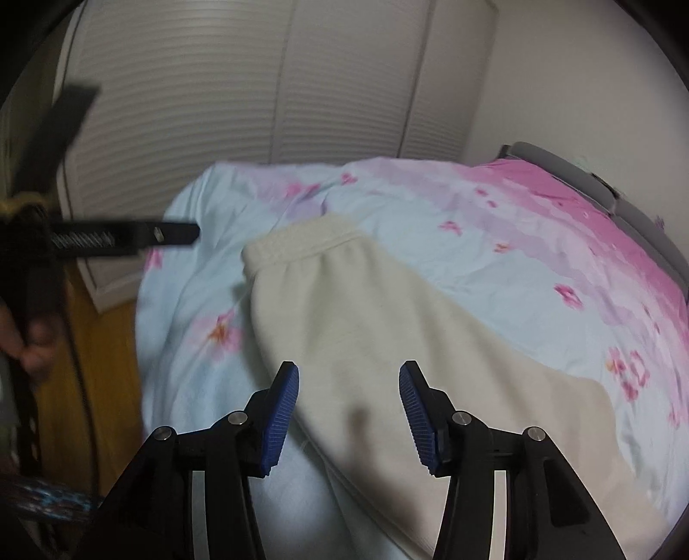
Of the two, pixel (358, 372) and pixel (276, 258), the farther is pixel (276, 258).
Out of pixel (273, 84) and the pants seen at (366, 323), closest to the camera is the pants seen at (366, 323).
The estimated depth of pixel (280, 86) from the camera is 81.8 cm.
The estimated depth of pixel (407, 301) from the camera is 25.2 cm.
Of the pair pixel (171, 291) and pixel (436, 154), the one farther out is pixel (436, 154).
